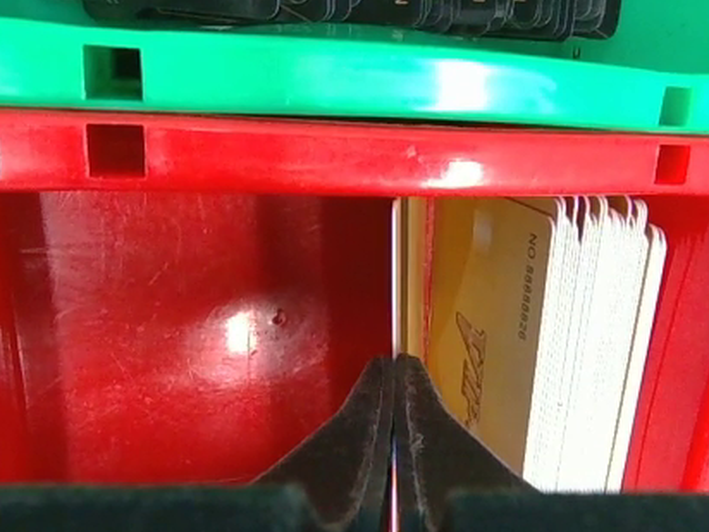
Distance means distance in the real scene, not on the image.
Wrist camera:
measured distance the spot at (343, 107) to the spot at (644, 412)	109 mm
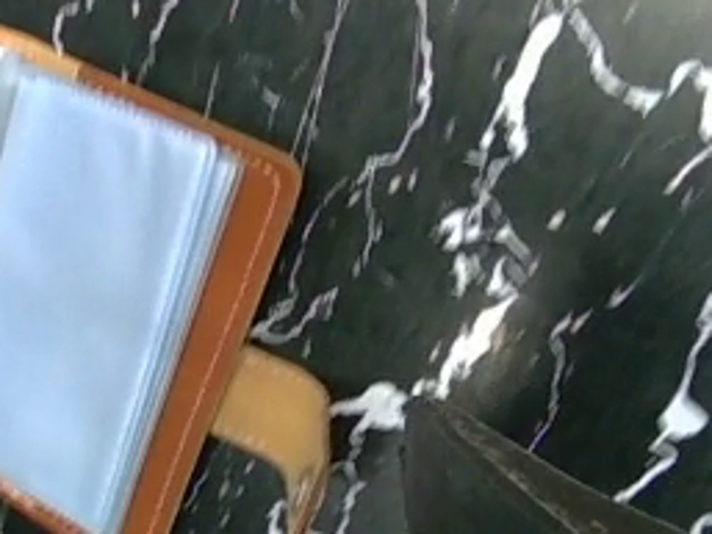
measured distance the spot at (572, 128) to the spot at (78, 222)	102 mm
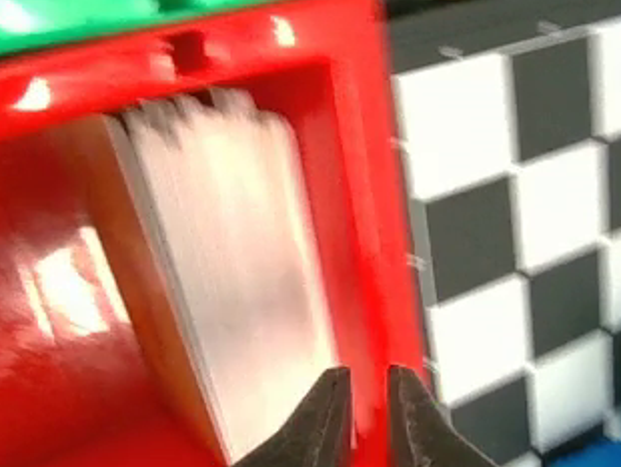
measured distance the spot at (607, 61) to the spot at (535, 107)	31 mm
